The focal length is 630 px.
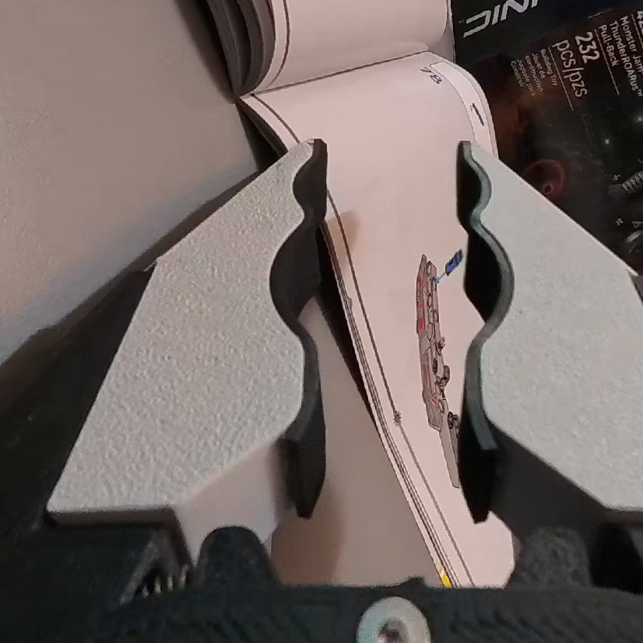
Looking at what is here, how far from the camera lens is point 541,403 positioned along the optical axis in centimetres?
7.4

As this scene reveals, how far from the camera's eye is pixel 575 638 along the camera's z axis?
53 mm

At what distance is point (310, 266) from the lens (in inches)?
4.37

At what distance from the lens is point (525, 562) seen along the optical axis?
62mm

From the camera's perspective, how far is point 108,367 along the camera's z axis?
84mm

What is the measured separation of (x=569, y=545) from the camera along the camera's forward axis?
0.203 ft

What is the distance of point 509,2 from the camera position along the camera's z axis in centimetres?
25.1

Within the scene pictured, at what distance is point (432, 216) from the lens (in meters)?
0.197

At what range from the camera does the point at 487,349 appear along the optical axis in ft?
0.267
